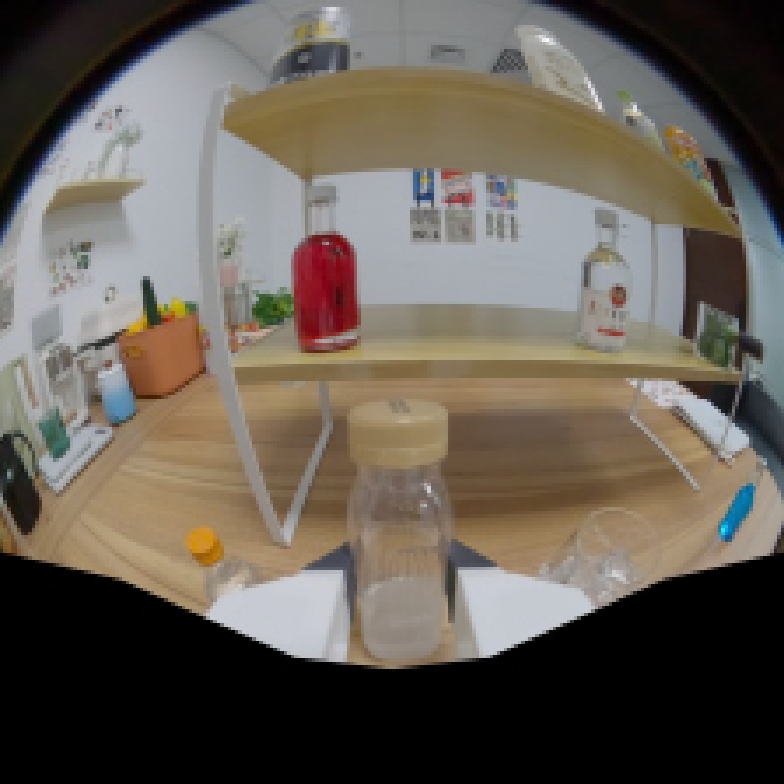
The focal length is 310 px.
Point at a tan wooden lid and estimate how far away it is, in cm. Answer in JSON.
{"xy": [386, 435], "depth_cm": 8.9}
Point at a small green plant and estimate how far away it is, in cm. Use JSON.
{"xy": [267, 309], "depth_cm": 124.0}
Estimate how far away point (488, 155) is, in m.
0.206
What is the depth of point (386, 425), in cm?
8.9
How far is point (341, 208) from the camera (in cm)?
166.2
